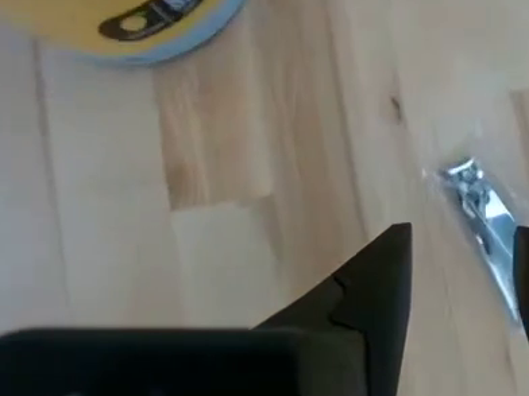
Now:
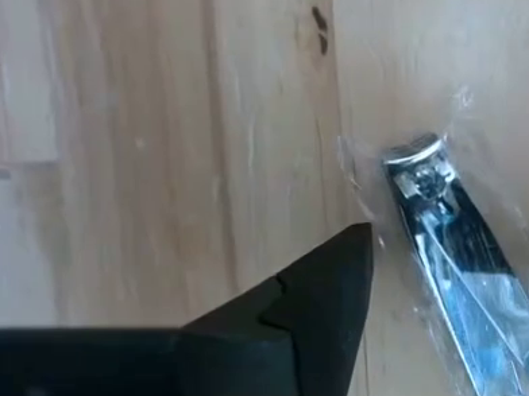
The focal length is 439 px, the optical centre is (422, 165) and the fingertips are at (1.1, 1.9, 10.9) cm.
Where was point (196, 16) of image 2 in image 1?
[335, 110]
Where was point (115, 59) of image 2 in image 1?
[298, 135]
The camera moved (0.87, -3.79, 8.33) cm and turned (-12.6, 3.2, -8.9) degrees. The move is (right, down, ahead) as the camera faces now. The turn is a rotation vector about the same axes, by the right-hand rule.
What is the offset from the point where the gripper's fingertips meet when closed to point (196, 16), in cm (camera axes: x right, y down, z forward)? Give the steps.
Same point in image 1: (335, 110)
Lens distortion: small
Corrected for the turn = (335, 110) rotated by (12.6, -3.2, 8.9) degrees = (322, -10)
Shift in x = 322 - 196 = 126 px
Pixels from centre = 322 - 422 = -100 px
Depth = (focal length · move right - pixels from centre · move ahead) / shift = (439 · 0.87 - (-100) · 8.33) / 126 = (381.93 - (-833)) / 126 = 1214.93 / 126 = 9.6 cm
Right of the camera = (x - centre x) · depth / focal length = (196 - 422) · 9.6 / 439 = -4.9 cm
Down from the camera = (y - centre y) · depth / focal length = (16 - 165) · 9.6 / 439 = -3.3 cm
From the fingertips = (right, down, depth) - fingertips = (-4.9, -3.3, 9.6) - (1.1, 1.9, 10.9) = (-6.0, -5.2, -1.3) cm
If I closed now, would that point be between the fingertips? no
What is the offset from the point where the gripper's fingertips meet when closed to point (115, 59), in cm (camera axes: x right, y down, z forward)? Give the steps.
Same point in image 1: (298, 135)
Lens distortion: small
Corrected for the turn = (298, 135) rotated by (12.6, -3.2, 8.9) degrees = (279, 11)
Shift in x = 279 - 115 = 164 px
Pixels from centre = 279 - 422 = -143 px
Depth = (focal length · move right - pixels from centre · move ahead) / shift = (439 · 0.87 - (-143) · 8.33) / 164 = (381.93 - (-1191.19)) / 164 = 1573.12 / 164 = 9.6 cm
Right of the camera = (x - centre x) · depth / focal length = (115 - 422) · 9.6 / 439 = -6.7 cm
Down from the camera = (y - centre y) · depth / focal length = (59 - 165) · 9.6 / 439 = -2.3 cm
From the fingertips = (right, down, depth) - fingertips = (-6.7, -2.3, 9.6) - (1.1, 1.9, 10.9) = (-7.8, -4.2, -1.3) cm
If I closed now, would that point be between the fingertips? no
